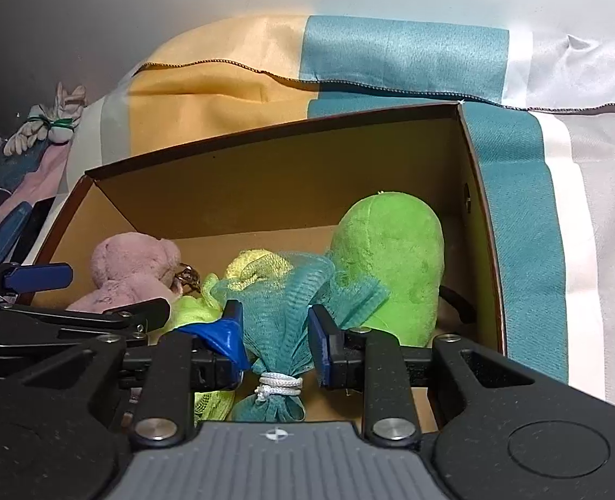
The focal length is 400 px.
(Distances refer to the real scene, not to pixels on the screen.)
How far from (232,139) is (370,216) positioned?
0.383 feet

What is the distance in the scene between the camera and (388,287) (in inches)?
9.06

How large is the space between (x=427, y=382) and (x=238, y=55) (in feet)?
1.473

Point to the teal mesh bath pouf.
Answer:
(284, 318)

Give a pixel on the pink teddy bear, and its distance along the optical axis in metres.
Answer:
(132, 269), 0.269 metres

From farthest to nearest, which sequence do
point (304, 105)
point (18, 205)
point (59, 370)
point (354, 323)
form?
point (18, 205)
point (304, 105)
point (354, 323)
point (59, 370)

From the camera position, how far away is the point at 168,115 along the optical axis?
45.3 cm

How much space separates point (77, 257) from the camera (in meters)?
0.318

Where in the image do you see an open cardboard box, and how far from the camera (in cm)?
(279,166), 30.3 cm

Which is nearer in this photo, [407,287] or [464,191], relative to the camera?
[407,287]

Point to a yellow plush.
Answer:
(251,273)

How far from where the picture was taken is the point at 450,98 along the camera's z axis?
0.390 meters

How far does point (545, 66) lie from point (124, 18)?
1.896 feet

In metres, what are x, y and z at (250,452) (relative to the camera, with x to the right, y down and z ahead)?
(-0.008, 0.030, 0.054)

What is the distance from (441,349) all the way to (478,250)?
0.483 ft

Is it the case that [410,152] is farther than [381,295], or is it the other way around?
[410,152]

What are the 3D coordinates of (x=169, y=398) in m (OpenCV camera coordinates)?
(-0.024, 0.027, 0.066)

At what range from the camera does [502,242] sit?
0.289 m

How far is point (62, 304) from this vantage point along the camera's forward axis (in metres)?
0.297

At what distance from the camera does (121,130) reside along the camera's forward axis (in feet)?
1.482

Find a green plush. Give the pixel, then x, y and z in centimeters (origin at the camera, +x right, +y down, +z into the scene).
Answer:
[393, 263], at (5.0, 0.9, 23.5)

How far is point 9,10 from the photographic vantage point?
19.78 inches
